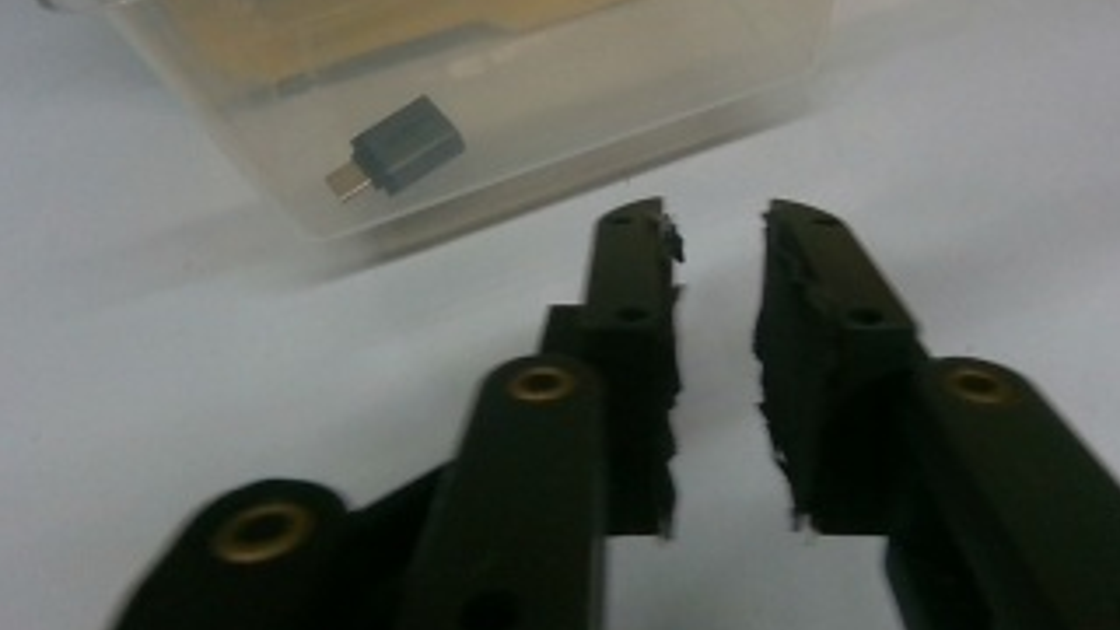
The longest measurement of the small usb adapter @ (411, 145) is around one inch.
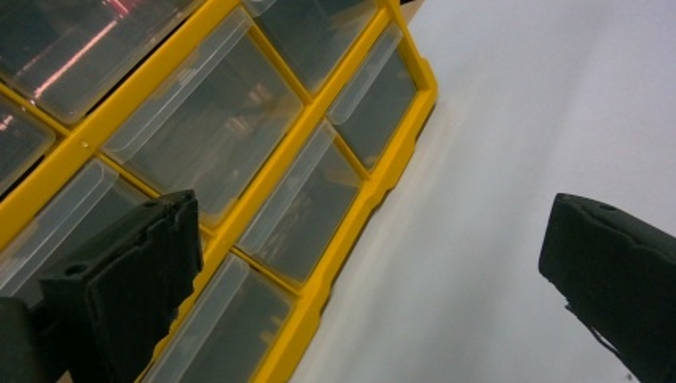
The longest measurement of the drawer @ (193, 142) is around four inches.
